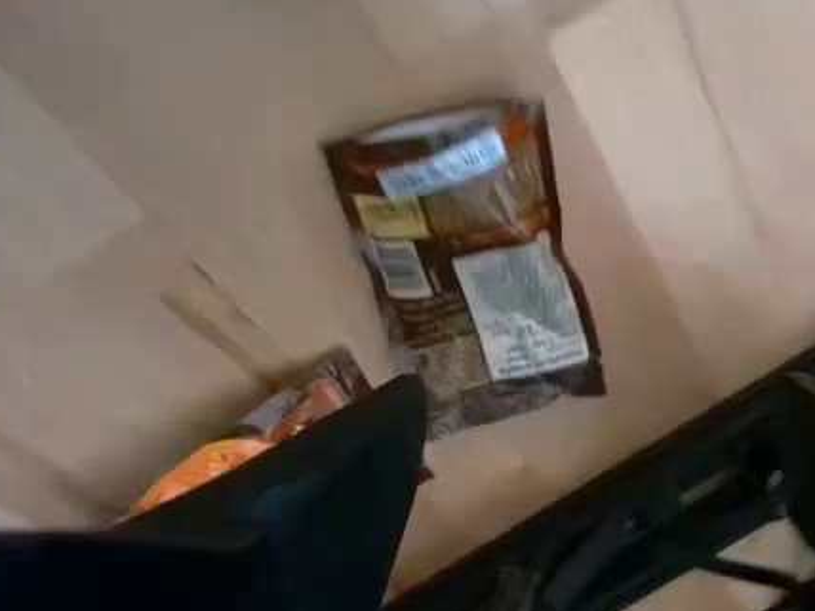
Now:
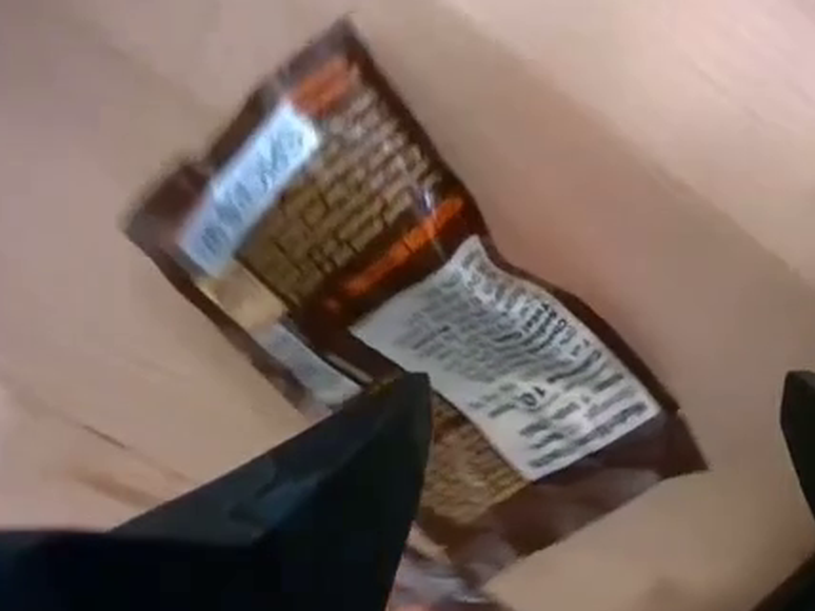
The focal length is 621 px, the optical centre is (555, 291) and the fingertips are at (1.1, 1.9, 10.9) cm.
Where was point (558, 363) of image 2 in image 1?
[549, 314]
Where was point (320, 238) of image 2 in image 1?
[478, 207]
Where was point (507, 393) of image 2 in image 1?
[510, 322]
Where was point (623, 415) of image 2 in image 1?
[568, 354]
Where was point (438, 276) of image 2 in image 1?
[523, 248]
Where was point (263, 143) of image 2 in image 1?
[477, 145]
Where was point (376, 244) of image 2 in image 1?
[503, 220]
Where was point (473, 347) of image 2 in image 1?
[511, 291]
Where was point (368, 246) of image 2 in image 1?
[498, 220]
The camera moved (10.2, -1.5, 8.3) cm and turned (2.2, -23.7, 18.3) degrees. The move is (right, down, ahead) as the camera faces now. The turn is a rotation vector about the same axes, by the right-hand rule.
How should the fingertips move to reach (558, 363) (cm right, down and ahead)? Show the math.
Match in image 1: (549, 314)
Lens distortion: small
Corrected for the turn = (549, 314) rotated by (-2.2, 23.7, -18.3) degrees = (829, 298)
Shift in x = 829 - 558 = 271 px
Pixels from centre = 829 - 555 = 274 px
Depth = (focal length · move right - pixels from centre · move ahead) / shift = (621 · 10.2 - 274 · 8.3) / 271 = (6334.2 - 2274.2) / 271 = 4060 / 271 = 15.0 cm
Right of the camera = (x - centre x) · depth / focal length = (558 - 555) · 15.0 / 621 = 0.1 cm
Down from the camera = (y - centre y) · depth / focal length = (363 - 291) · 15.0 / 621 = 1.7 cm
From the fingertips = (right, down, depth) - fingertips = (0.1, 1.7, 15.0) - (1.1, 1.9, 10.9) = (-1.0, -0.2, 4.1) cm
Is that point where the fingertips would close? no
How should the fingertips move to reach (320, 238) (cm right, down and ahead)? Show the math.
Match in image 1: (478, 207)
Lens distortion: small
Corrected for the turn = (478, 207) rotated by (-2.2, 23.7, -18.3) degrees = (716, 216)
Shift in x = 716 - 320 = 396 px
Pixels from centre = 716 - 555 = 161 px
Depth = (focal length · move right - pixels from centre · move ahead) / shift = (621 · 10.2 - 161 · 8.3) / 396 = (6334.2 - 1336.3) / 396 = 4997.9 / 396 = 12.6 cm
Right of the camera = (x - centre x) · depth / focal length = (320 - 555) · 12.6 / 621 = -4.8 cm
Down from the camera = (y - centre y) · depth / focal length = (238 - 291) · 12.6 / 621 = -1.1 cm
From the fingertips = (right, down, depth) - fingertips = (-4.8, -1.1, 12.6) - (1.1, 1.9, 10.9) = (-5.9, -3.0, 1.7) cm
Is that point where the fingertips would close? no
